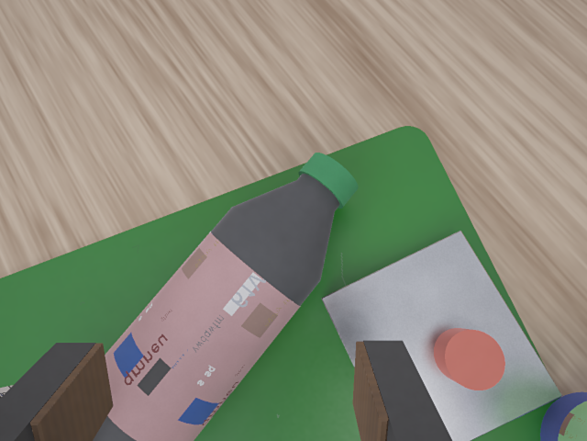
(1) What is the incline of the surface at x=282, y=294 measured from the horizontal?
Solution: approximately 48°
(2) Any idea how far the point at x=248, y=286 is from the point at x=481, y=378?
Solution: approximately 0.111 metres
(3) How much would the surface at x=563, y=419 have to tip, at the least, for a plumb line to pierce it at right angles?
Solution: approximately 89°
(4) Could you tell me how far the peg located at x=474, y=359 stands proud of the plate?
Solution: approximately 0.020 metres
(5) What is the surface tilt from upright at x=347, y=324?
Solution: approximately 90°
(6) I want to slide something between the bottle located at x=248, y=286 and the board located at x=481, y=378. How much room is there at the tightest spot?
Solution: approximately 0.009 metres
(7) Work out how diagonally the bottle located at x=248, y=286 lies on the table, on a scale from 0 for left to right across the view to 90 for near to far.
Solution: approximately 50°
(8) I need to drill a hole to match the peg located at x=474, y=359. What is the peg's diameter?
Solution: approximately 0.026 metres
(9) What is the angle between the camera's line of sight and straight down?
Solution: approximately 15°
